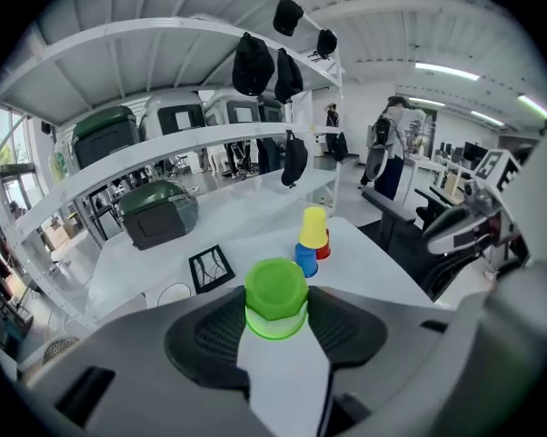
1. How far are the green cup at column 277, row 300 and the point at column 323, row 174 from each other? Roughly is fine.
129 cm
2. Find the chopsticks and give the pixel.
I don't see the chopsticks anywhere in the frame.
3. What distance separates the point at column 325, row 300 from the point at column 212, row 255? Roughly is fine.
42 cm
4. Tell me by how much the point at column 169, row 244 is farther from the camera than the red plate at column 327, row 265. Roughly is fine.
I don't see any red plate in this image.
